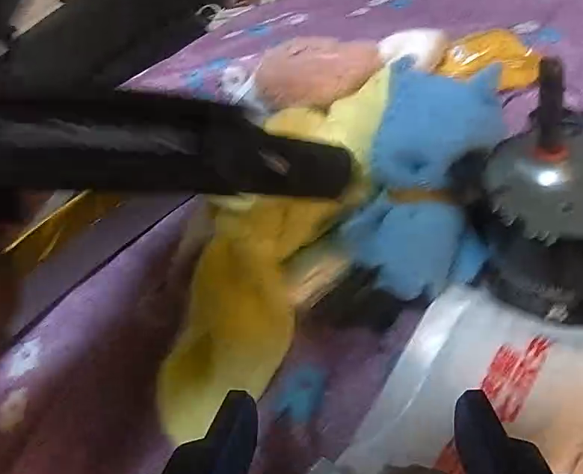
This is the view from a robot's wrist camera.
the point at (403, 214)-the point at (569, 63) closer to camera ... The point at (403, 214).
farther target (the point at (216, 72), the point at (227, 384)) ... The point at (216, 72).
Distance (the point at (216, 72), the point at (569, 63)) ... 269 mm.
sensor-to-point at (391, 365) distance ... 149 mm.
